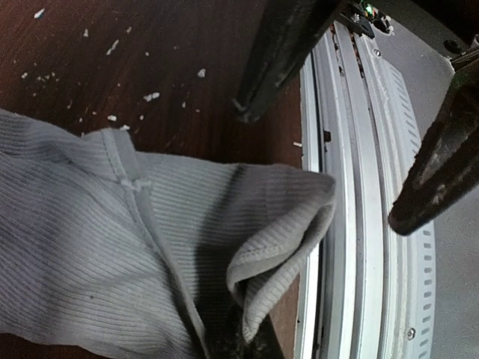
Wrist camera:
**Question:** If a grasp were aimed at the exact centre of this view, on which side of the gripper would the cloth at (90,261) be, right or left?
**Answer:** left

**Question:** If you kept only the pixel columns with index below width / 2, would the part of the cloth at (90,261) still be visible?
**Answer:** yes

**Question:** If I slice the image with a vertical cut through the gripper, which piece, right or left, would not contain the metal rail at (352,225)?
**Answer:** left

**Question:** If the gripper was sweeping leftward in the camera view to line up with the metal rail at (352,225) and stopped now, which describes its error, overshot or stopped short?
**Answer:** overshot

